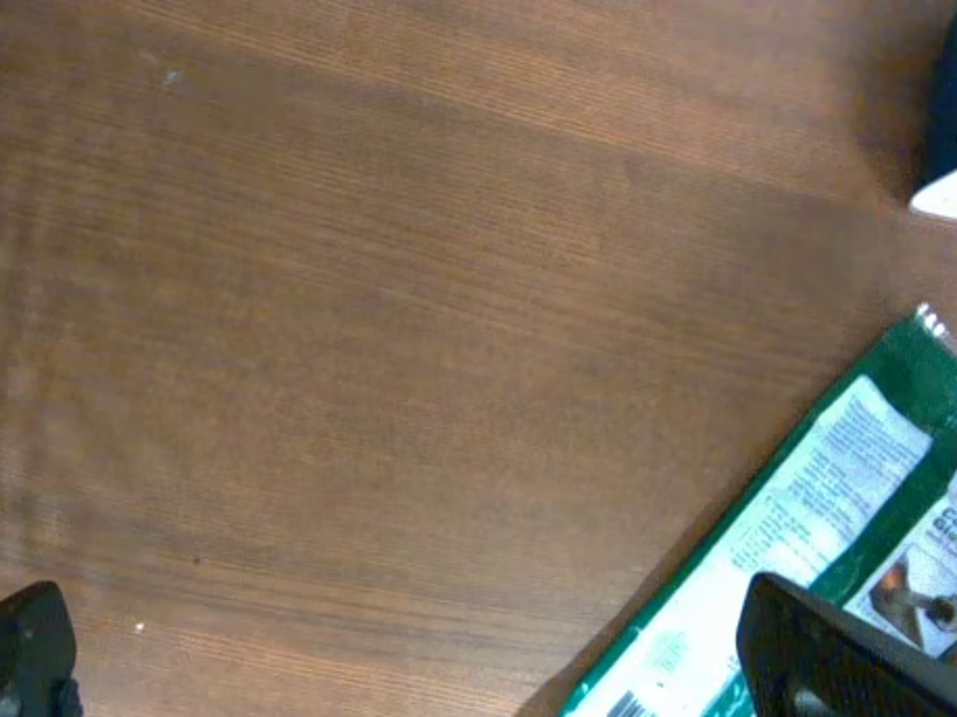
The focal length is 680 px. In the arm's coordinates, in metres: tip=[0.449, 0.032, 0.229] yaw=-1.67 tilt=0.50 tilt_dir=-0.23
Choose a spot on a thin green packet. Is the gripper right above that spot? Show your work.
Thin green packet: at (905, 507)
Where the gripper would land: (374, 462)
Offset right in the image ≈ 0.269 m
Offset up in the image ≈ -0.021 m
Image right, in the arm's axes = (cos(yaw), sin(yaw)) = (cos(-1.67), sin(-1.67)) = (-0.099, -0.995)
Image up, in the arm's axes = (-sin(yaw), cos(yaw)) = (0.995, -0.099)
Move = offset right × image right + offset up × image up = 0.269 × (-0.099, -0.995) + (-0.021) × (0.995, -0.099) = (-0.048, -0.266) m
Target = tip + move = (0.449, 0.032) + (-0.048, -0.266) = (0.401, -0.234) m
Distance to move = √((-0.048)² + (-0.266)²) = 0.270 m
Lined up (within 0.02 m)? 0.270 ≥ 0.02, so no
